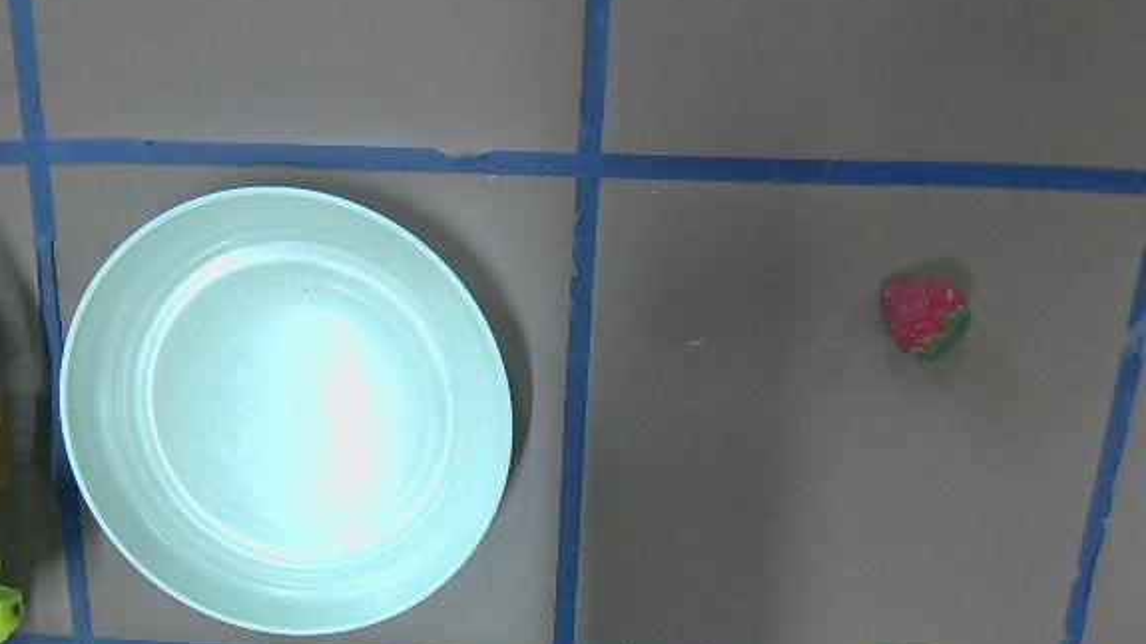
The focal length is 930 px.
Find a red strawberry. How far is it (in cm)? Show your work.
Position in the image: (927, 310)
Endpoints: (924, 282), (924, 359)
Size in the image = 359 - 282 = 77 px
True size ~ 3.2 cm
Distance = focal length * true size / size in the image = 930 * 3.2 / 77 = 38.6 cm
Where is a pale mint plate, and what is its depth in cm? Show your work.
Position in the image: (289, 409)
Endpoints: (62, 410), (509, 410)
Size in the image = 509 - 62 = 447 px
True size ~ 19.2 cm
Distance = focal length * true size / size in the image = 930 * 19.2 / 447 = 39.9 cm
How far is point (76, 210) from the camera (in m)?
0.406
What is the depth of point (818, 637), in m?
0.441
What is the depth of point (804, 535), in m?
0.428
